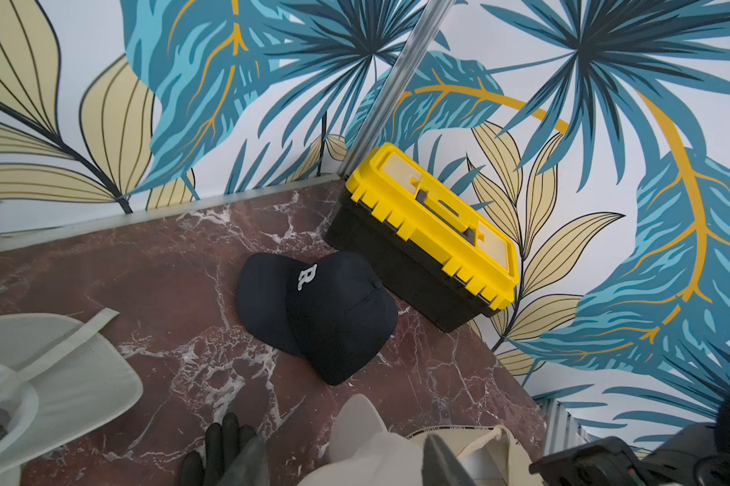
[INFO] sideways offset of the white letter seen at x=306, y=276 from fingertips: Left: 55 mm
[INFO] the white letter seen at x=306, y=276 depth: 460 mm
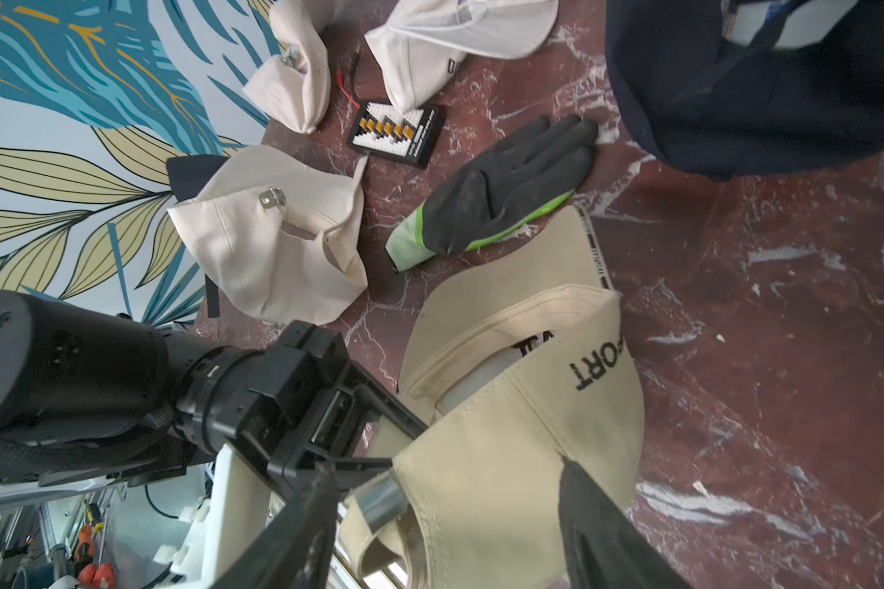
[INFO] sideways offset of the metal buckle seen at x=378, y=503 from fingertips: Left: 29 mm
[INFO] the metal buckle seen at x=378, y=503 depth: 140 mm
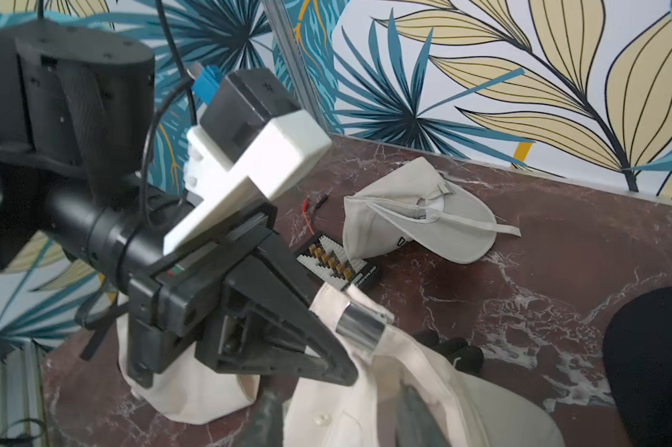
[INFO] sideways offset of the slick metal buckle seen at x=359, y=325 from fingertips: Right: 10 mm
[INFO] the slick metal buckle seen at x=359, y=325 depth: 174 mm
